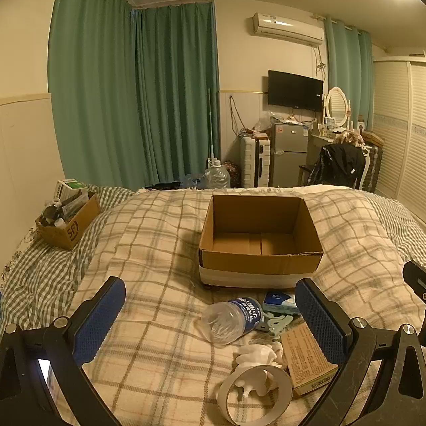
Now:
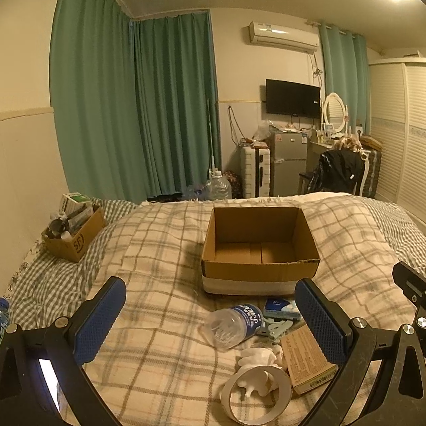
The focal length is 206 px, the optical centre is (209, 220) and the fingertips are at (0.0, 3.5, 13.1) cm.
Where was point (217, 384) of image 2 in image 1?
[213, 383]
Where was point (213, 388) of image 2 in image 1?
[208, 387]
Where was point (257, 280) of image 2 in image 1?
[257, 272]
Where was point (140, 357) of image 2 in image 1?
[132, 352]
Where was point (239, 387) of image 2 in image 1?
[237, 386]
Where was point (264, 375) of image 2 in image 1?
[264, 374]
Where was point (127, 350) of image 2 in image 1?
[118, 345]
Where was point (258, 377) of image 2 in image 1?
[257, 376]
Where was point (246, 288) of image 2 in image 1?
[244, 280]
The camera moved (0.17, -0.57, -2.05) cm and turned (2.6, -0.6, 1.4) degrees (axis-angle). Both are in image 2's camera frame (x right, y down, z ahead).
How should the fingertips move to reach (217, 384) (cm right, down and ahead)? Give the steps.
In image 1: (213, 383)
Lens distortion: too large to triangulate
Estimated depth ≈ 20.0 cm
Right of the camera ≈ 0.9 cm
Down from the camera ≈ 20.9 cm
Offset = (right, down, depth) - fingertips = (0.9, 20.9, 20.0) - (0.0, 3.5, 13.1) = (0.9, 17.4, 6.9) cm
Would closing now pinch that exact spot? no
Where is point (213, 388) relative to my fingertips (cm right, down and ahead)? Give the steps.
In image 1: (208, 387)
Lens distortion: too large to triangulate
Estimated depth ≈ 19.3 cm
Right of the camera ≈ 0.4 cm
Down from the camera ≈ 20.9 cm
Offset = (right, down, depth) - fingertips = (0.4, 20.9, 19.3) - (0.0, 3.5, 13.1) = (0.4, 17.4, 6.2) cm
Would closing now pinch that exact spot? no
